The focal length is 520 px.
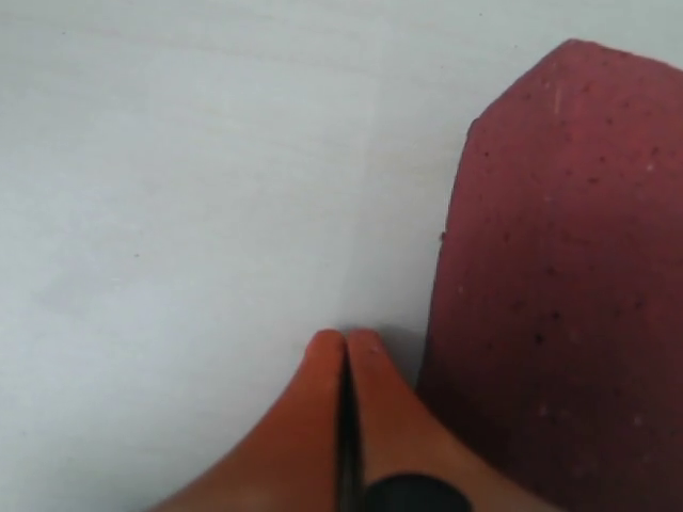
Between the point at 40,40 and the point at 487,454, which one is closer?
the point at 487,454

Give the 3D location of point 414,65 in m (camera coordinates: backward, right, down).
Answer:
(-0.139, 0.020, -0.044)

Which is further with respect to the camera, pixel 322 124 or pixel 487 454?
pixel 322 124

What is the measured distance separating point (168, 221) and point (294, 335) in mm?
40

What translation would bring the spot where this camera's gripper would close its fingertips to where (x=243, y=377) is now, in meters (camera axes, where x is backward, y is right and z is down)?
(-0.004, -0.024, 0.002)

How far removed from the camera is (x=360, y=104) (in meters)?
0.136

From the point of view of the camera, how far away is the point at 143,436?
0.119 m

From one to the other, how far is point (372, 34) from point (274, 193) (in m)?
0.050

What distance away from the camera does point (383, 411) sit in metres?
0.082

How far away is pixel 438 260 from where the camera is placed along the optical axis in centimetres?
12.9

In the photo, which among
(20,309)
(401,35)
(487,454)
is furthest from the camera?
(401,35)

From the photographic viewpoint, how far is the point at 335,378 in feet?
0.304

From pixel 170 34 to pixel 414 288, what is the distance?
0.286 ft

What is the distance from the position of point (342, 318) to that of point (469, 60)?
7.6 centimetres

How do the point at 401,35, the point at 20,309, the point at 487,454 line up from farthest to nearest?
the point at 401,35 → the point at 20,309 → the point at 487,454

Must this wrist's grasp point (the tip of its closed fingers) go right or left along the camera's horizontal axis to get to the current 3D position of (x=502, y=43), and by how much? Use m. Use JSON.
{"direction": "right", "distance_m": 0.042}

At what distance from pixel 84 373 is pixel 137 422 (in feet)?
0.053

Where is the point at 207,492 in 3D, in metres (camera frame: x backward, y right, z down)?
(-0.062, -0.015, 0.030)

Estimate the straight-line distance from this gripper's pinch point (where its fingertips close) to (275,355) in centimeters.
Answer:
1.8

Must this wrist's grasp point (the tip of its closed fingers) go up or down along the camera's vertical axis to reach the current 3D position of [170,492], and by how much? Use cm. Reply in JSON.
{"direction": "down", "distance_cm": 2.6}

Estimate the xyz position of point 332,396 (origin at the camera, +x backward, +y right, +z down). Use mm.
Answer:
(-87, -1, 27)

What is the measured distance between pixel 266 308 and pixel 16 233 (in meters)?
0.059

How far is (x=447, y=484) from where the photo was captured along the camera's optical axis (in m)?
0.062

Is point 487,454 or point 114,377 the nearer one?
point 487,454

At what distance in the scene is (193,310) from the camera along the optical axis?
123 millimetres

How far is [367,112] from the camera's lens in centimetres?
13.6

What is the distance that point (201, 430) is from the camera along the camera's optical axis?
0.121 metres
